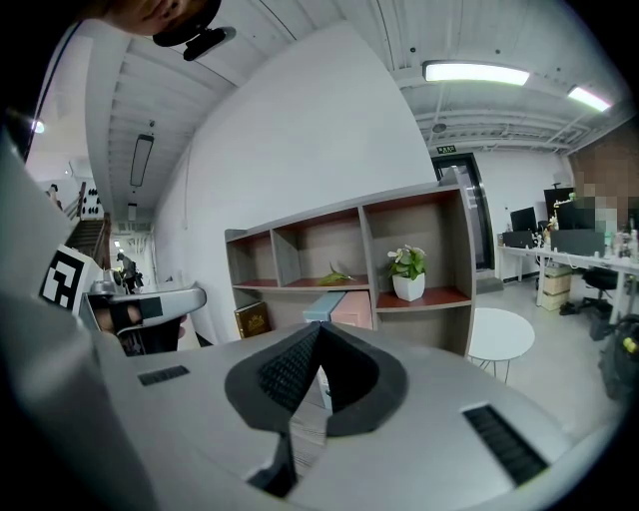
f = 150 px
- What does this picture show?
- A wide-angle view over a gripper shows a wooden shelf unit with a potted plant and a few other items, inside a white-walled office.
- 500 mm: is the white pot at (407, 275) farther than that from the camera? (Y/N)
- N
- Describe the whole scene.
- A grey and black gripper fills the bottom of a fisheye view, facing a shelf unit with reddish-brown shelves that hold a white-flowered plant and a few other objects. To the right are a round white table and desks with monitors, and to the left is a black and white square marker with a staircase farther back. Part of a person's face shows at the top edge, below a white ceiling with bright lights.
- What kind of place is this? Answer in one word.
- Office
